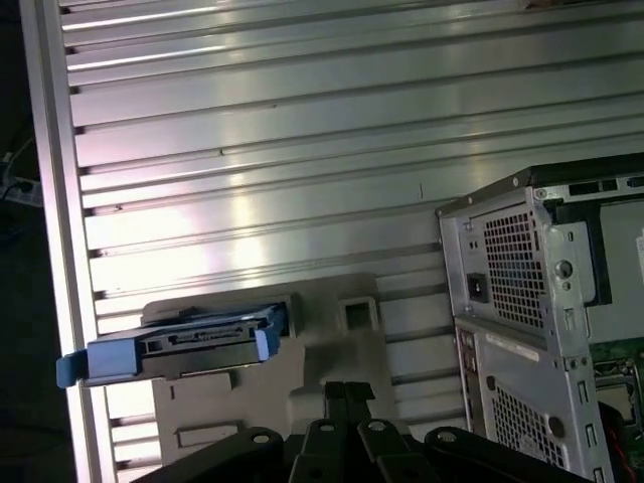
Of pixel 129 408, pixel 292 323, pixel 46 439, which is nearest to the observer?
pixel 292 323

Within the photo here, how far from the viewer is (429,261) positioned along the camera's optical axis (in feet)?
1.243

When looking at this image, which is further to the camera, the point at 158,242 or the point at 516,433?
the point at 158,242

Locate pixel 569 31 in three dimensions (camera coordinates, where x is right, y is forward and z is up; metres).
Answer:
(0.247, 0.391, 0.214)

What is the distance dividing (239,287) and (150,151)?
15.7 cm

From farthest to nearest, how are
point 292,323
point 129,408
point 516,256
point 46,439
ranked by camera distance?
point 46,439 → point 129,408 → point 292,323 → point 516,256

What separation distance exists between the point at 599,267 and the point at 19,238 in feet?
4.689

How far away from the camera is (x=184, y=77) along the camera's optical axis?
385 millimetres

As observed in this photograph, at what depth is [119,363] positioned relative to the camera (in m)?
0.215

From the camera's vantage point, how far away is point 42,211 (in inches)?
46.62

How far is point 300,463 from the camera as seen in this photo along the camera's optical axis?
9.0 centimetres

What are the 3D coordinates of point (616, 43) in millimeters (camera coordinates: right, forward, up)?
(293, 391, 202)

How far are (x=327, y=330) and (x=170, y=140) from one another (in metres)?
0.235

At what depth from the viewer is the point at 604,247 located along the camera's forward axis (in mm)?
212

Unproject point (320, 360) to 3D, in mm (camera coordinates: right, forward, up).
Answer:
(0, 368, -104)

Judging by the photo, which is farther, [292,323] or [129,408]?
[129,408]

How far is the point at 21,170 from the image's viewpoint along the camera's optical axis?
3.917 ft

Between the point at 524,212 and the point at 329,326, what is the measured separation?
0.195 metres

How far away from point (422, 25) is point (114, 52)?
30.2 centimetres

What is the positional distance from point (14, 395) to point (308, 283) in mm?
1261

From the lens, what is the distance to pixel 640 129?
15.26 inches

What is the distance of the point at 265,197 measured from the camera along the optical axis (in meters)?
0.380

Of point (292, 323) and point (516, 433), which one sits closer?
point (516, 433)
